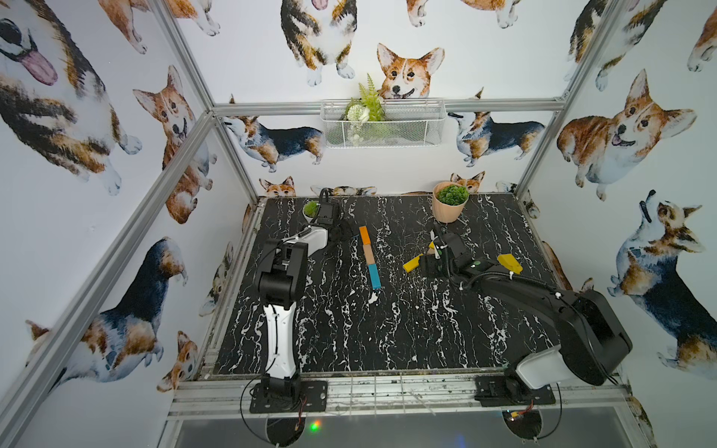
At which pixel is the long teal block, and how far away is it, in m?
(376, 284), 0.955 m
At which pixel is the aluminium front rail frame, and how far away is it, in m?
(442, 393), 0.768 m
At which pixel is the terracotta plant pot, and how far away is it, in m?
(449, 199), 1.076 m
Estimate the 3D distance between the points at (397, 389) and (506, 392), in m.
0.289
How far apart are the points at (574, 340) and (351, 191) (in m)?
0.982
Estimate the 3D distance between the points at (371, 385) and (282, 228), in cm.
67.1
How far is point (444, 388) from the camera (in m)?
0.767
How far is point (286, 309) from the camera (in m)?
0.591
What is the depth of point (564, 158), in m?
0.999
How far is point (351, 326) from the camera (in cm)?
87.7
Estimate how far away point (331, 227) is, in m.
0.815
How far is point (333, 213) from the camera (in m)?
0.879
